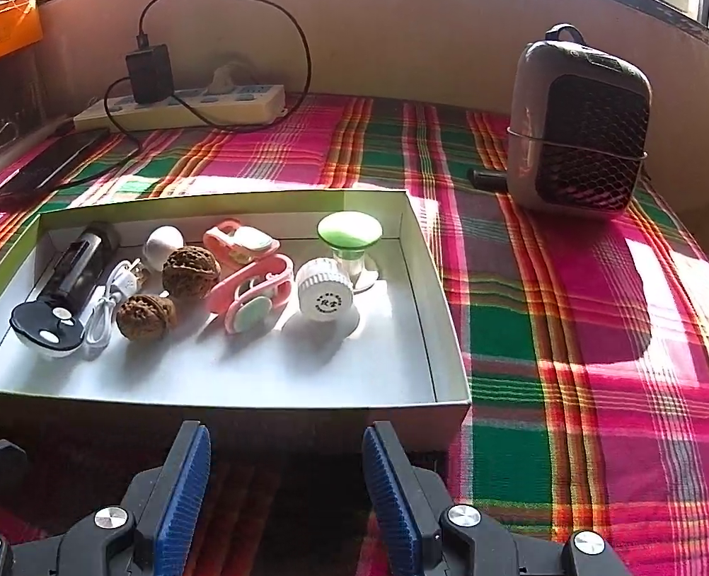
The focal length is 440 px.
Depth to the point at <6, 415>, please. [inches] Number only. 5.6
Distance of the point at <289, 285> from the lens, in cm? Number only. 22.6
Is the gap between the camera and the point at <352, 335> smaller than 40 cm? yes
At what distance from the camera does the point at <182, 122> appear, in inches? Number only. 17.0
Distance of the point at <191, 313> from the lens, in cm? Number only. 21.9
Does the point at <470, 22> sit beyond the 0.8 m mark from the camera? no
